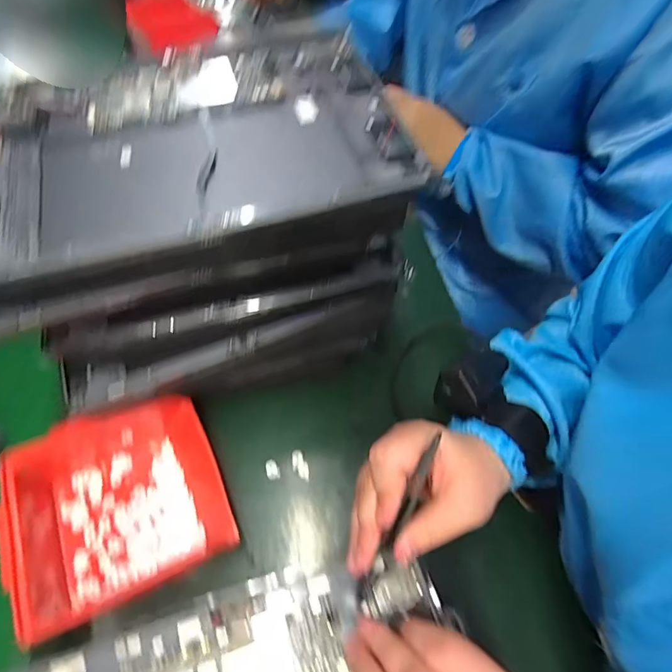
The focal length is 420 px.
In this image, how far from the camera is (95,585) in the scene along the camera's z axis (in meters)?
0.295

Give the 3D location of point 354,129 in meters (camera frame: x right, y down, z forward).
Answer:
(0.011, -0.128, 0.264)

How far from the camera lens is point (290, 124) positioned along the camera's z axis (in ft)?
0.880

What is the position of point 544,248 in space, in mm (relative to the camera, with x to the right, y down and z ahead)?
(233, -98, 488)

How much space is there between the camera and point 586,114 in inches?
15.76

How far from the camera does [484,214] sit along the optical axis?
19.29 inches

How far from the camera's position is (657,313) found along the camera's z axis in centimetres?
23.5

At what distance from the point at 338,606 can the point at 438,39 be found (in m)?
0.604

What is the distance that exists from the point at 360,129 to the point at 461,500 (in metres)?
0.236

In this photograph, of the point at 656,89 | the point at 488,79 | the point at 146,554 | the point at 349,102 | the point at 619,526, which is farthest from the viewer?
the point at 488,79

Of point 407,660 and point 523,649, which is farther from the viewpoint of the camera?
point 523,649

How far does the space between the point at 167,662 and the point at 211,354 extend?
18.8 centimetres

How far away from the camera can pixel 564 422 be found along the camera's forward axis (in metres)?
0.312

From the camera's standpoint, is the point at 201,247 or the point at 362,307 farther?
the point at 362,307

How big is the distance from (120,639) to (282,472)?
154mm

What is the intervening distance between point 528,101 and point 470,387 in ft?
1.013

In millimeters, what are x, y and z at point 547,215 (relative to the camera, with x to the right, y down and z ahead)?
(226, -129, 468)

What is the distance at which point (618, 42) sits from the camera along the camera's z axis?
0.349m

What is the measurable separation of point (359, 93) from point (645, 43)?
0.785 feet

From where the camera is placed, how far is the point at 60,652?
0.229m

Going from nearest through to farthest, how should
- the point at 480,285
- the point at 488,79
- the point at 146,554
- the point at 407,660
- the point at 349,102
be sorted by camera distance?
the point at 407,660 < the point at 349,102 < the point at 146,554 < the point at 488,79 < the point at 480,285

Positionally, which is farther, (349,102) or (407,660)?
(349,102)

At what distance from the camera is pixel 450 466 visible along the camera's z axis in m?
0.269
